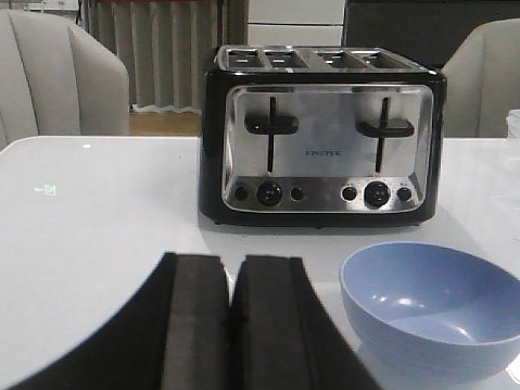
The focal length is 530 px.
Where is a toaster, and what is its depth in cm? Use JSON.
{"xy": [322, 136], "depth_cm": 55.0}
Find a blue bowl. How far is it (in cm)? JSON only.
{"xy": [439, 311], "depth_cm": 43.2}
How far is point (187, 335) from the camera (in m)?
0.087
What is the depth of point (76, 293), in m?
0.466
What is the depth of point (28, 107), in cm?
154.9
